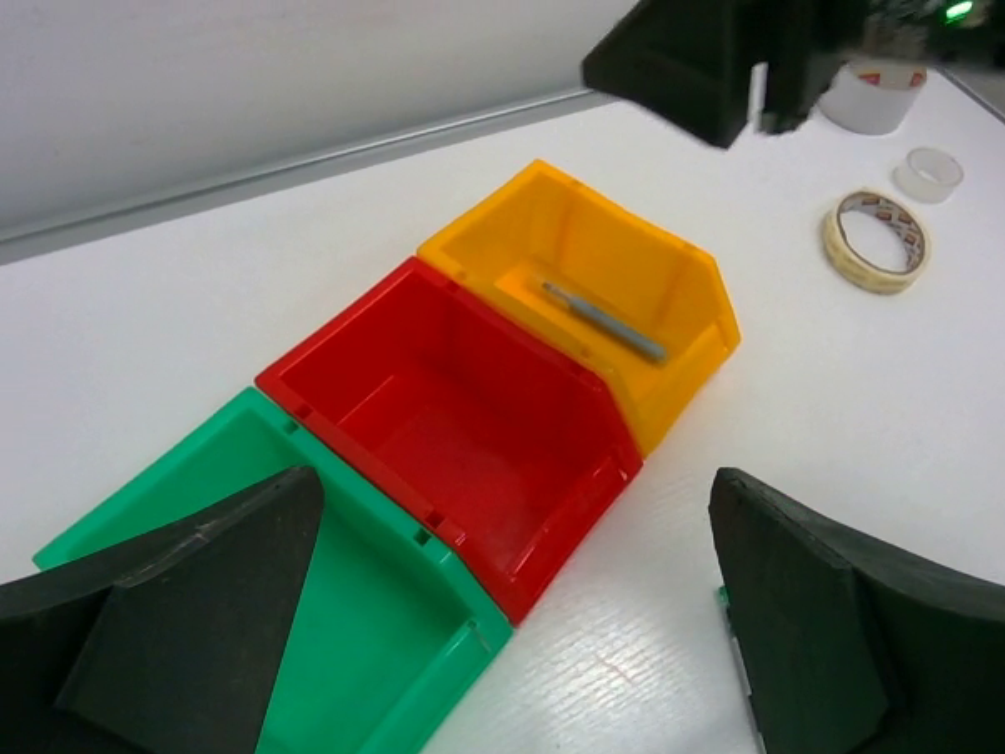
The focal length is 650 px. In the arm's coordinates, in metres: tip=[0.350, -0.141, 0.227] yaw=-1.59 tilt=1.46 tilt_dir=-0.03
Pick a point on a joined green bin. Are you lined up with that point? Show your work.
Joined green bin: at (397, 629)
Going straight down, the gripper lands at: (498, 676)
Offset right in the image: about -0.054 m
Offset up in the image: about 0.023 m
Image right, in the arm's axes = (cos(yaw), sin(yaw)) = (cos(-1.59), sin(-1.59)) = (-0.019, -1.000)
Image up, in the arm's axes = (-sin(yaw), cos(yaw)) = (1.000, -0.019)
Move = offset right * image right + offset up * image up = -0.054 * (-0.019, -1.000) + 0.023 * (1.000, -0.019) = (0.024, 0.054) m
Target = tip + move = (0.350, -0.141) + (0.024, 0.054) = (0.374, -0.087) m
Distance to move = sqrt(0.024^2 + 0.054^2) = 0.059 m
Lined up (within 0.02 m)? 0.059 >= 0.02, so no
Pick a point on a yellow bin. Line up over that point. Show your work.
Yellow bin: at (542, 229)
Going straight down, the gripper lands at: (498, 676)
Offset right in the image: about 0.022 m
Offset up in the image: about 0.287 m
Image right, in the arm's axes = (cos(yaw), sin(yaw)) = (cos(-1.59), sin(-1.59)) = (-0.019, -1.000)
Image up, in the arm's axes = (-sin(yaw), cos(yaw)) = (1.000, -0.019)
Move = offset right * image right + offset up * image up = 0.022 * (-0.019, -1.000) + 0.287 * (1.000, -0.019) = (0.287, -0.027) m
Target = tip + move = (0.350, -0.141) + (0.287, -0.027) = (0.637, -0.168) m
Distance to move = sqrt(0.287^2 + (-0.027)^2) = 0.288 m
Lined up to begin with (within 0.02 m)? 0.288 >= 0.02, so no
